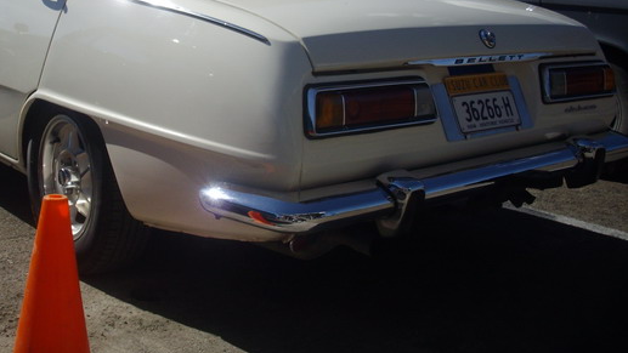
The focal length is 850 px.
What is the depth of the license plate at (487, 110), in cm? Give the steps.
Endpoints: (437, 110), (522, 95)
Real size ≈ 21.7 cm
Size in the image = √((522 - 437)² + (110 - 95)²) = 86 px
Depth = focal length × real size / size in the image = 850 × 21.7 / 86 = 214.5 cm
